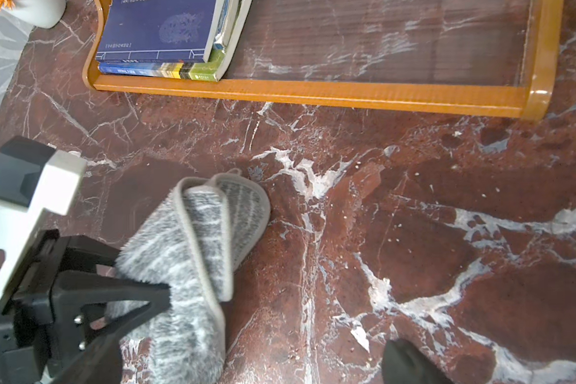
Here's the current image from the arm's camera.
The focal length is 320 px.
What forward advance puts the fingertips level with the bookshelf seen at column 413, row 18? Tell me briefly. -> 25.2 cm from the fingertips.
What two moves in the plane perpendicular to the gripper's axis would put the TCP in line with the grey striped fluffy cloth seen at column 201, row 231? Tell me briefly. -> It's 3.8 cm left and 5.8 cm down.
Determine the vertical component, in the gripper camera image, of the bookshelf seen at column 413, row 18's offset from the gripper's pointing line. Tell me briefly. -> You need 7.2 cm up.
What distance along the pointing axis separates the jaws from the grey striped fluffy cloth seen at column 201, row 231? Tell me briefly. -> Something like 13.0 cm.
